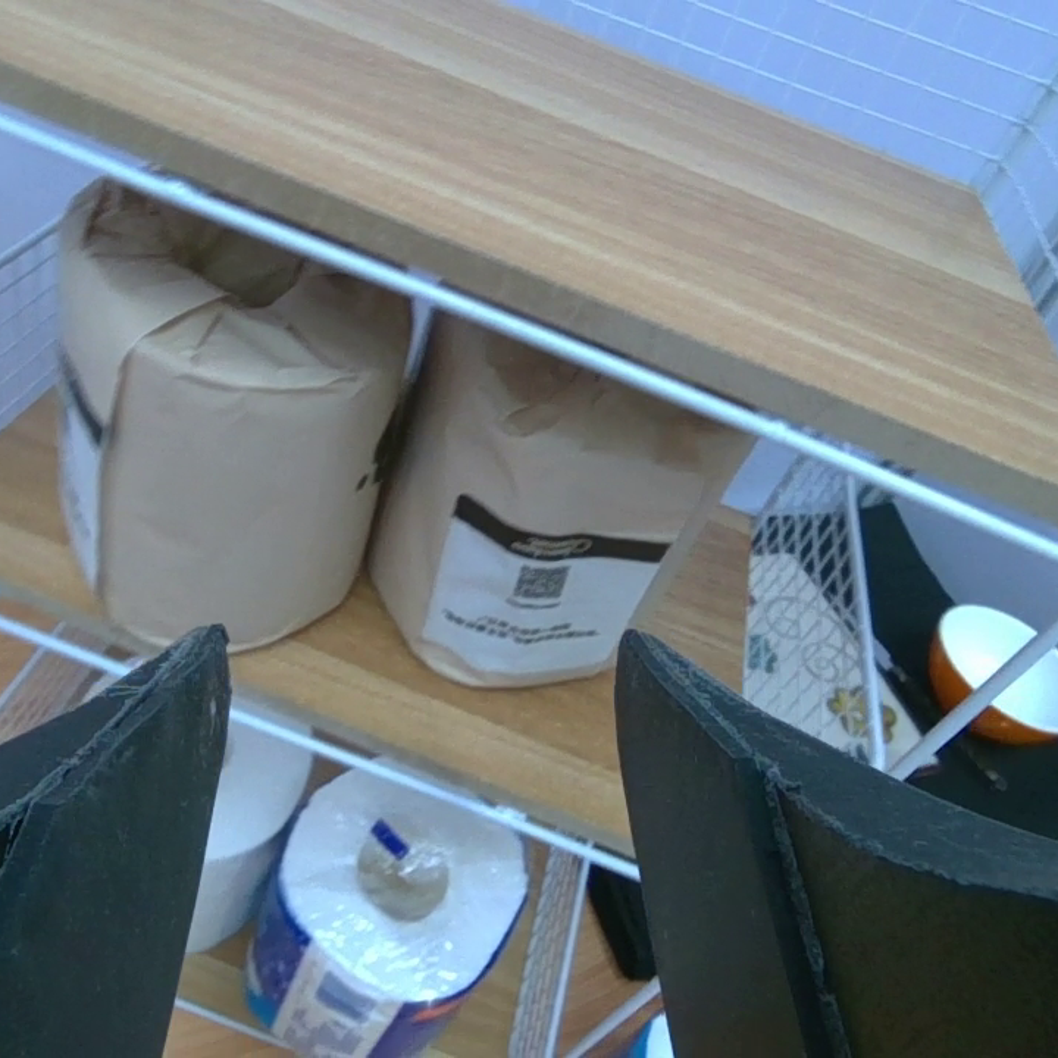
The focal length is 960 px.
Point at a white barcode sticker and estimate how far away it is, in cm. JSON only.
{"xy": [540, 592], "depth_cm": 27.5}
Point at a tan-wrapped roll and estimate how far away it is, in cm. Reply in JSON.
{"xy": [560, 472], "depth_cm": 24.5}
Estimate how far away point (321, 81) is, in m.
0.22
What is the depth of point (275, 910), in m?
0.39
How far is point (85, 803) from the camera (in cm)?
8.5
